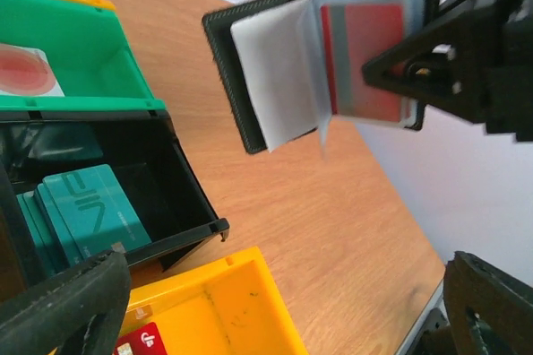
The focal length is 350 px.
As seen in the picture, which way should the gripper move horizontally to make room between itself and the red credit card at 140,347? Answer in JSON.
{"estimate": "right"}
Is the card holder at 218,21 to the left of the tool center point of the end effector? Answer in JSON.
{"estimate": true}
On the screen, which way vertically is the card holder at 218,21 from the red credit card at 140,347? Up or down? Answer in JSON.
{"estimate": "up"}
